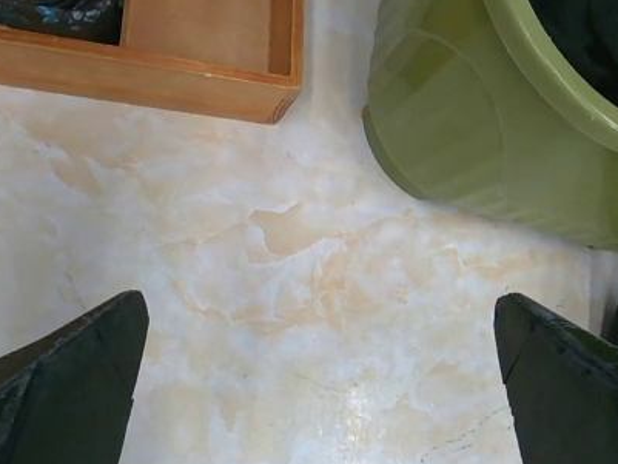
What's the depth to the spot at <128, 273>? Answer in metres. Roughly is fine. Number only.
0.31
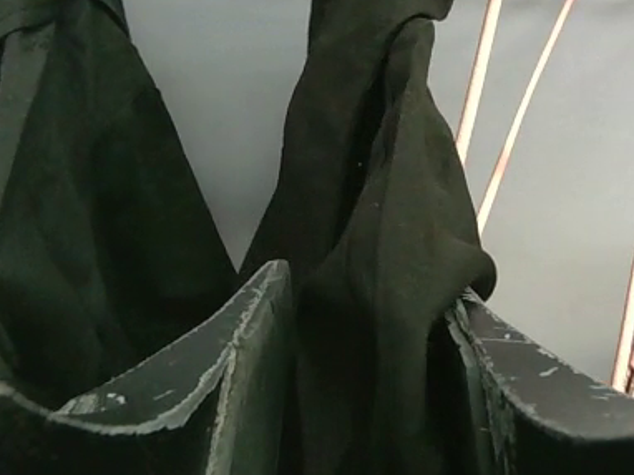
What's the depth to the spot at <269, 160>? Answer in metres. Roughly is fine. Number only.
0.54
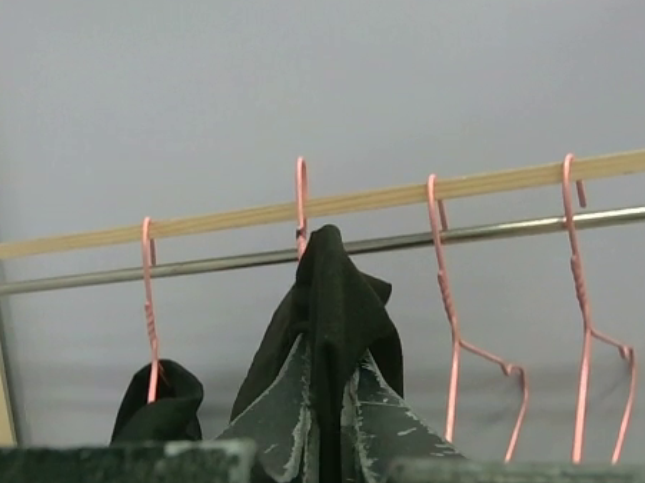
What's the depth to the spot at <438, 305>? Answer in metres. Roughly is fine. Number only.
0.54
